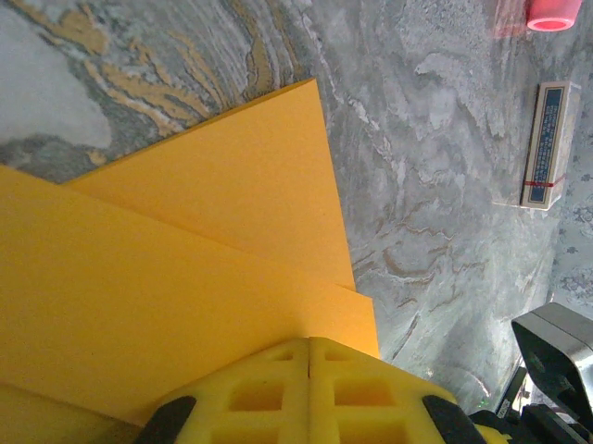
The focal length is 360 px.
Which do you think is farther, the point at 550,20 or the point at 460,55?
the point at 550,20

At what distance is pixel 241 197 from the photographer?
0.233 feet

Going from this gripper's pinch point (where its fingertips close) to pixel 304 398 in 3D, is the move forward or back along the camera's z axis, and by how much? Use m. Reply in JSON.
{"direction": "back", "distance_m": 0.030}

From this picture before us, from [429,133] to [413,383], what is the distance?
9.5 cm

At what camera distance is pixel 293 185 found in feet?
0.266

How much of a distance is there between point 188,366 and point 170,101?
0.155 feet

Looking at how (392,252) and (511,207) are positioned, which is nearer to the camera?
(392,252)

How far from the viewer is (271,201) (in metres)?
0.077

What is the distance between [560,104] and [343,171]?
0.758 feet

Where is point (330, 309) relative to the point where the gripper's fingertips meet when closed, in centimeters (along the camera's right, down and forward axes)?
(0.7, -1.1, 0.6)

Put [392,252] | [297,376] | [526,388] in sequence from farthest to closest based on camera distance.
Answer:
[526,388] > [392,252] > [297,376]

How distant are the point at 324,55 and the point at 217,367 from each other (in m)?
0.072

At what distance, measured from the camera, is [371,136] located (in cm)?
10.4

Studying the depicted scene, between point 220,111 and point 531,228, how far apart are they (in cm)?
34.8

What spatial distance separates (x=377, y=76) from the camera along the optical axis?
3.98 inches

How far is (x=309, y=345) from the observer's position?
0.276ft

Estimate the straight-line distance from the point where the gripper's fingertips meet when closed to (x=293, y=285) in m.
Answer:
0.022

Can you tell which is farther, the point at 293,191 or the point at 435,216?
the point at 435,216

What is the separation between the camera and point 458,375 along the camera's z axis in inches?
8.99

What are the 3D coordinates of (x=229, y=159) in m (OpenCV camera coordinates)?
(-0.013, -0.012, 0.067)

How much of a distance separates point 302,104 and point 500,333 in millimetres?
315

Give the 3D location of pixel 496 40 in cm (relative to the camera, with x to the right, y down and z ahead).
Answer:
(9.2, -8.6, 16.9)

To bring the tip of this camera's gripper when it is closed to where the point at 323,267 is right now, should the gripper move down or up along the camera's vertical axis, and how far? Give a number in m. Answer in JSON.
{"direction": "up", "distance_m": 0.023}

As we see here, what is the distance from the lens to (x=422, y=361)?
6.81 inches

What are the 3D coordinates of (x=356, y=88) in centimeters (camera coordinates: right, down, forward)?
(1.4, -3.5, 9.5)

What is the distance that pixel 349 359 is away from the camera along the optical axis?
0.254 ft

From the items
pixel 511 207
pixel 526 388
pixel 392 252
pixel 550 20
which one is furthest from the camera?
pixel 526 388
